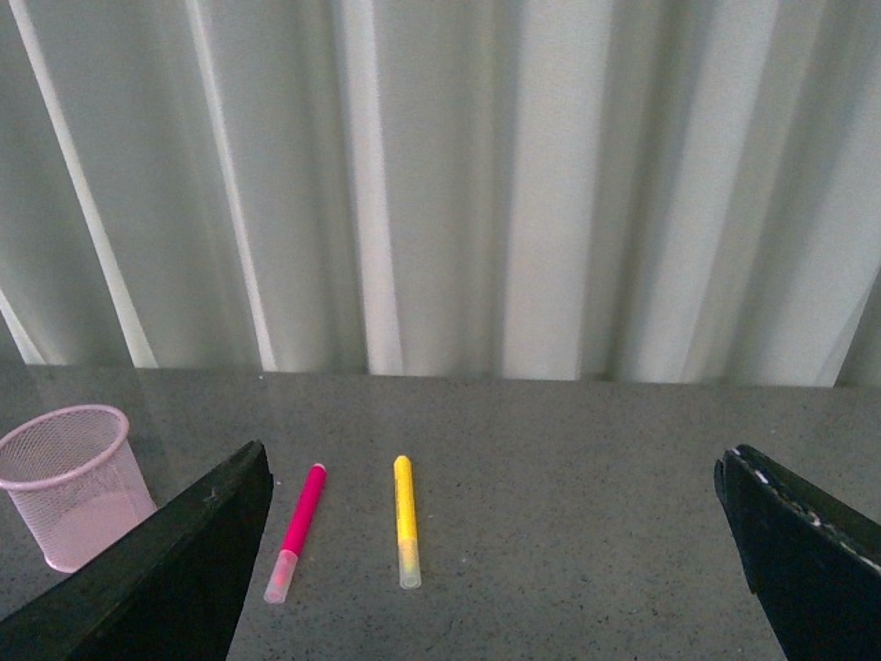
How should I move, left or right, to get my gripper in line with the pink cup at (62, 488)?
Left.
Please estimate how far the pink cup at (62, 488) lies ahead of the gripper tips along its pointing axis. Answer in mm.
Approx. 196mm.
